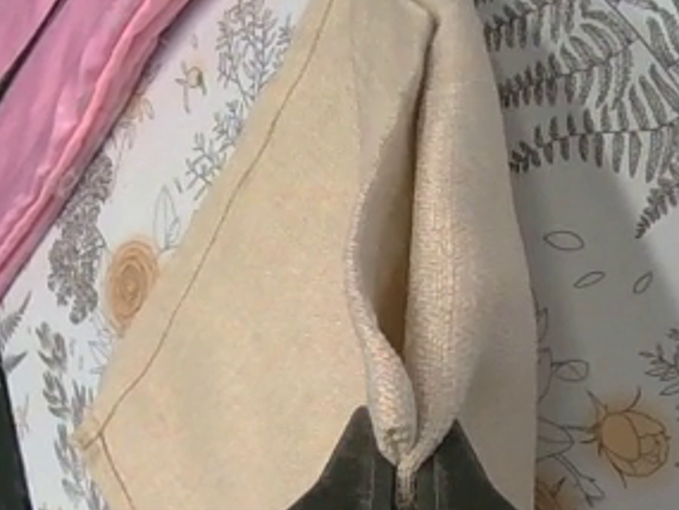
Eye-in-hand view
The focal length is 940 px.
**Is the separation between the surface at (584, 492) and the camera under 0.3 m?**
Yes

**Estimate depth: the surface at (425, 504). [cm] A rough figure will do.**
10 cm

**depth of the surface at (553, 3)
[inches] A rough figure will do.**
10 in

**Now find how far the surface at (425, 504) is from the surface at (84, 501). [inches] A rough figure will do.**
13 in

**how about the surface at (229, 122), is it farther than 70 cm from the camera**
No

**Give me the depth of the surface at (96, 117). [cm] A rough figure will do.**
40 cm

